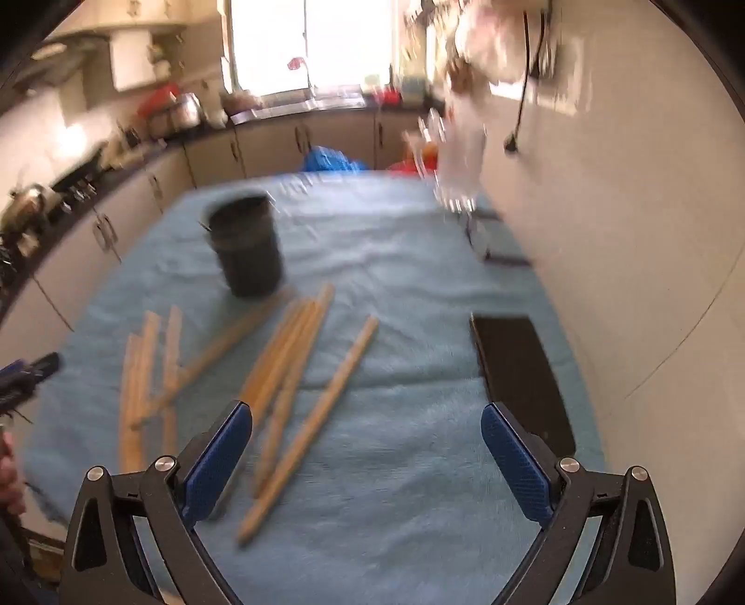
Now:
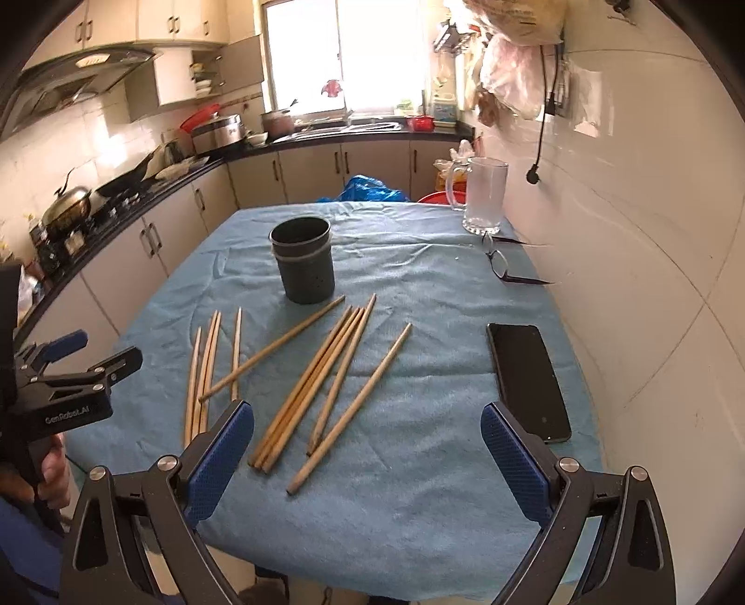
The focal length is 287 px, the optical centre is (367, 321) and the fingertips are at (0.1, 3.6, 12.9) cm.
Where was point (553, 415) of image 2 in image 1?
[553, 428]
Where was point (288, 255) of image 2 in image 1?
[226, 243]
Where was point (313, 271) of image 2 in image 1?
[253, 259]
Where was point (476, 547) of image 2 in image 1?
[468, 593]
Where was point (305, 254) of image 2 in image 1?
[244, 240]
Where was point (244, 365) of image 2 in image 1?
[180, 379]
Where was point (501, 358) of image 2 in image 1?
[489, 357]
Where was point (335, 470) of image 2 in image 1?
[290, 515]
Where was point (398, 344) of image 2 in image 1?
[361, 346]
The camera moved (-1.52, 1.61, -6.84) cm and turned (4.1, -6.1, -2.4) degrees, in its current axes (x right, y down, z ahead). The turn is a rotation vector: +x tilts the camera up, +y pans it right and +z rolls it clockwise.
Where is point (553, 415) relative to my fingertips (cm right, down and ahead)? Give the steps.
Match in image 1: (553, 428)
Lens distortion: too large to triangulate
Estimated depth ≈ 23.9 cm
Right of the camera ≈ 19.2 cm
Down from the camera ≈ 9.7 cm
Offset = (right, down, depth) - fingertips = (19.2, 9.7, 23.9) - (0.1, 3.6, 12.9) = (19.1, 6.1, 11.0) cm
Would closing now pinch that exact spot? no
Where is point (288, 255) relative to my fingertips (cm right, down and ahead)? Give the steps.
Match in image 1: (226, 243)
Lens distortion: too large to triangulate
Estimated depth ≈ 33.8 cm
Right of the camera ≈ -9.8 cm
Down from the camera ≈ -8.2 cm
Offset = (right, down, depth) - fingertips = (-9.8, -8.2, 33.8) - (0.1, 3.6, 12.9) = (-9.9, -11.8, 20.9) cm
Would closing now pinch that exact spot? no
